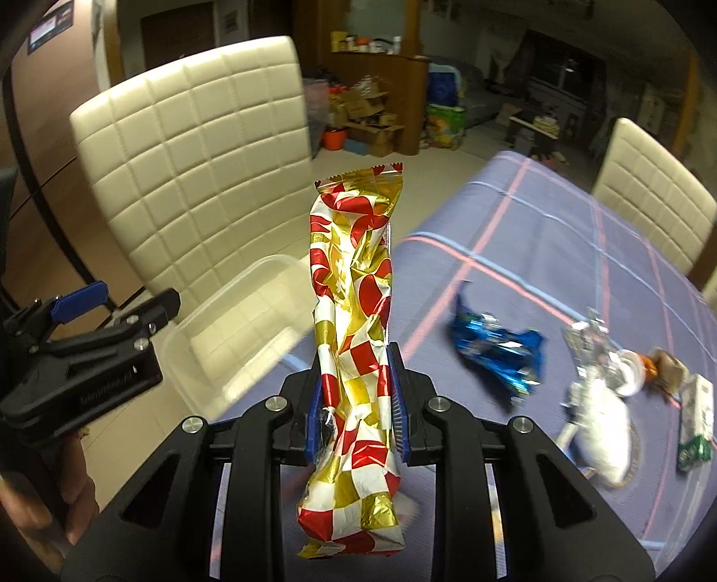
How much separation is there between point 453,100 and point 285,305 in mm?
2575

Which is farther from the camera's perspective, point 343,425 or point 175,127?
point 175,127

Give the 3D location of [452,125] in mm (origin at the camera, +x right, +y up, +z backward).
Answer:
(873, 1492, -2131)

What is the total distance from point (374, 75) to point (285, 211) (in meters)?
2.007

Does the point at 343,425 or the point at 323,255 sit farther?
the point at 323,255

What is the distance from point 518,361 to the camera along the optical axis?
0.490 ft

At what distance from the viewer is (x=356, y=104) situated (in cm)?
182.9

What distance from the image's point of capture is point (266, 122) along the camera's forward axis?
393 mm

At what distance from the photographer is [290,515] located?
110mm

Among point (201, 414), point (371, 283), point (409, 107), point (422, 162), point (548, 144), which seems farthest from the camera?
point (548, 144)

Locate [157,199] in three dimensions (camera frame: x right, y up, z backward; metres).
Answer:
(-0.301, 0.131, -0.320)

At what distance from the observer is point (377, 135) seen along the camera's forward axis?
6.360 ft

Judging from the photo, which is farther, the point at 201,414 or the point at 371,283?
the point at 201,414

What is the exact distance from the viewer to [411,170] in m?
1.969

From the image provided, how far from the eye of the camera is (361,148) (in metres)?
2.092

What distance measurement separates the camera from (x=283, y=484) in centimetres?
12.2

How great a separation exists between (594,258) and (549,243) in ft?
0.266

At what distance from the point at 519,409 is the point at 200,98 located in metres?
0.525

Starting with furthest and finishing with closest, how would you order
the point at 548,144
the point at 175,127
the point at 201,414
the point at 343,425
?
the point at 548,144, the point at 175,127, the point at 201,414, the point at 343,425

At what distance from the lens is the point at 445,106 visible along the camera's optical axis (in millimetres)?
2044

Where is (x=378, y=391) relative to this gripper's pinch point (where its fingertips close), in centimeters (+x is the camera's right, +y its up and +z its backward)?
(0.7, -0.1, 3.4)

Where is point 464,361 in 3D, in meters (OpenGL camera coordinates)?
(0.074, -0.052, -0.175)

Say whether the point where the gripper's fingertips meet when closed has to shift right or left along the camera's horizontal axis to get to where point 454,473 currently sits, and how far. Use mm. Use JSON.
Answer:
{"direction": "right", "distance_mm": 21}

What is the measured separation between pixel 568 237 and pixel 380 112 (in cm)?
214.1

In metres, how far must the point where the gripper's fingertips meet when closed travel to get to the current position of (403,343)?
0.063

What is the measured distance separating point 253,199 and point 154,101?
26.5 centimetres

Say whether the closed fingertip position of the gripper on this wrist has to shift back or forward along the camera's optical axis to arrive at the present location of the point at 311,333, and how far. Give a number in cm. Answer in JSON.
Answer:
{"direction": "forward", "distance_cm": 6.7}
